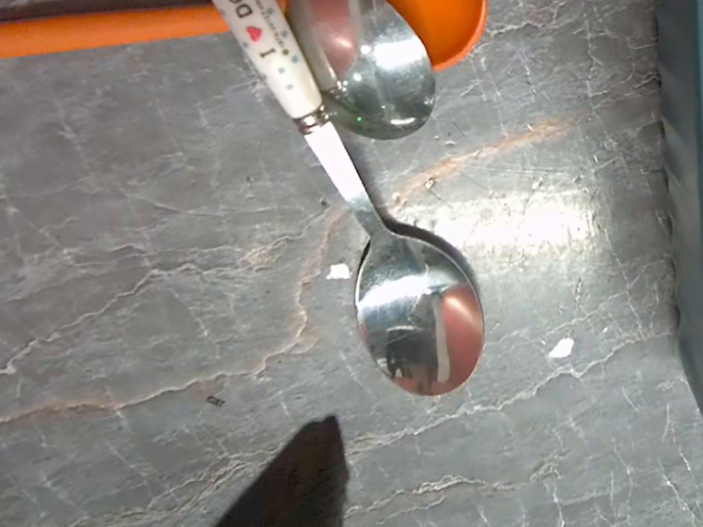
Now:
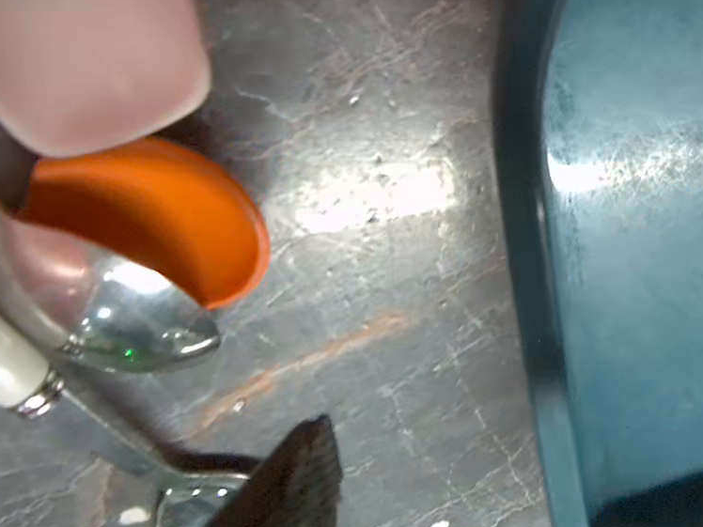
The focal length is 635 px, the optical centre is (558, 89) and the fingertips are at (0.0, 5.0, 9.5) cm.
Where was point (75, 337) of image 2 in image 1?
[339, 85]
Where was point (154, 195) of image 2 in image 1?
out of view
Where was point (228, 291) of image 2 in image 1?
[453, 53]
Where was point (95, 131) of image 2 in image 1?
out of view
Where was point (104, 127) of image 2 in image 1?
out of view
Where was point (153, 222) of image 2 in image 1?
out of view
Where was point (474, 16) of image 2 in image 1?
out of view
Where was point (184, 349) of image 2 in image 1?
[397, 122]
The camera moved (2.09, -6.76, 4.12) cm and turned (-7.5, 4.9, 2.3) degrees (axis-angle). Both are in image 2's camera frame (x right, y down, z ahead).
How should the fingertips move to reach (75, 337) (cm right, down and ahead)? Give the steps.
Match in image 1: (339, 85)
Lens distortion: small
With the camera's turn undone = (339, 85) rotated by (7.5, -4.9, -2.3) degrees = (272, 10)
Parallax in y = 10 - 337 = -327 px
Pixels from centre = 10 - 89 = -79 px
Depth = (focal length · move down - pixels from centre · move ahead) / parallax = (635 · (-6.76) - (-79) · 4.12) / (-327) = (-4292.6 - (-325.48)) / (-327) = -3967.12 / (-327) = 12.1 cm
Right of the camera ≈ -9.2 cm
Down from the camera ≈ 4.4 cm
From the fingertips = (right, down, depth) - fingertips = (-9.2, 4.4, 12.1) - (0.0, 5.0, 9.5) = (-9.2, -0.6, 2.6) cm
Is that point where the fingertips would close? no
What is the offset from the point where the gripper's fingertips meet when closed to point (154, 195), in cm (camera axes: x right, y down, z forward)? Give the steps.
Match in image 1: out of view, so can't triangulate
Estimated depth ≈ 11.7 cm
Right of the camera ≈ -7.5 cm
Down from the camera ≈ 1.8 cm
From the fingertips = (right, down, depth) - fingertips = (-7.5, 1.8, 11.7) - (0.0, 5.0, 9.5) = (-7.5, -3.2, 2.2) cm
Is that point where the fingertips would close? no
